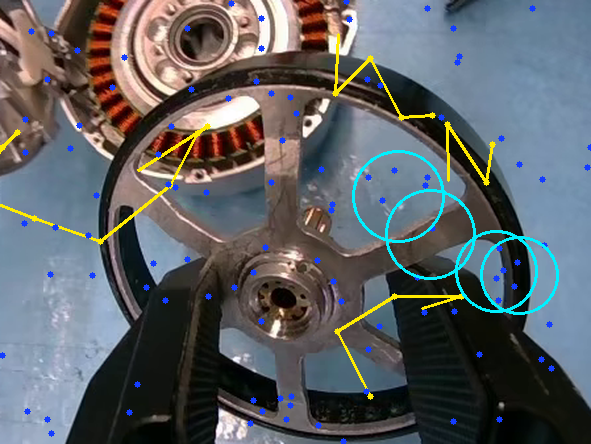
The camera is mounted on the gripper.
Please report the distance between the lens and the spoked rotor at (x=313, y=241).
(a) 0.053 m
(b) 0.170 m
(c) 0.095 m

(c) 0.095 m

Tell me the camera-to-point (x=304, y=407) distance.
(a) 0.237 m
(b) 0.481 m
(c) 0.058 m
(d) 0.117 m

(d) 0.117 m

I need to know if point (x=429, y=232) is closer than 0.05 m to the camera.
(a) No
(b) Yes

(a) No

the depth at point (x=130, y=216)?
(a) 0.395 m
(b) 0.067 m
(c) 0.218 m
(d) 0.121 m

(d) 0.121 m

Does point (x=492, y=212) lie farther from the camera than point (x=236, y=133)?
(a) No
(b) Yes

(a) No

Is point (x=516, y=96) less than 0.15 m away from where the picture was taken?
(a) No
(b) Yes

(a) No

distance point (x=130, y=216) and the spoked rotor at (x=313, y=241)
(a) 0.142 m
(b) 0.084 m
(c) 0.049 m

(c) 0.049 m

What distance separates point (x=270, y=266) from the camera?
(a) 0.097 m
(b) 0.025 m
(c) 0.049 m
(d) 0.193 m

(a) 0.097 m

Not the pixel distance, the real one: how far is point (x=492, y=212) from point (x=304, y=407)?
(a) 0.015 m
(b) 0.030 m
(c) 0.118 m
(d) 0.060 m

(d) 0.060 m

